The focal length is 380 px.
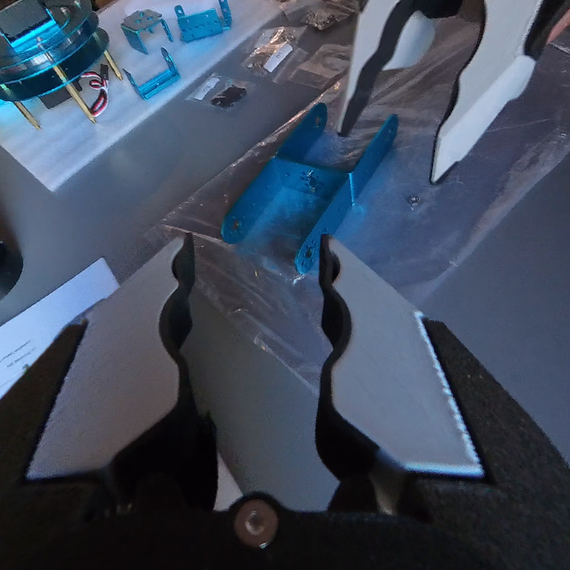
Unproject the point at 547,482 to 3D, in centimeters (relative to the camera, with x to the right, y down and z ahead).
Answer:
(4.1, 3.1, 6.4)

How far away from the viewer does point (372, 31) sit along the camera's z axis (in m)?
0.206

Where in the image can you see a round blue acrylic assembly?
(37, 50)

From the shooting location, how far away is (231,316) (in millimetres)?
222

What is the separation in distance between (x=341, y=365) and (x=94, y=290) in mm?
223

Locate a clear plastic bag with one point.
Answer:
(498, 134)

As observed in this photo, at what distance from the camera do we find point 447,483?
0.063 metres

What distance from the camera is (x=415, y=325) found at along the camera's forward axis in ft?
0.308

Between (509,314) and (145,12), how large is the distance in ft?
1.531

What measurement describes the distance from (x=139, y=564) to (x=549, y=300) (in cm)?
20.6

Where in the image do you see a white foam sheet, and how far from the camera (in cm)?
(102, 134), 34.5 cm

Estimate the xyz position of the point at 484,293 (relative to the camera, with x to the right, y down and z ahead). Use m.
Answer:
(0.099, 0.003, 0.200)

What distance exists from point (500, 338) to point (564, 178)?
4.26 inches

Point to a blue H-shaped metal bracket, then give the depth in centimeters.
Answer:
(305,193), 25.9 centimeters

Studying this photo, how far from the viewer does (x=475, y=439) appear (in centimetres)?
7.0

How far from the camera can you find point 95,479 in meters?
0.060

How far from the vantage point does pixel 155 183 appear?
299mm

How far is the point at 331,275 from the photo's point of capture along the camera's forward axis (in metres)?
0.124
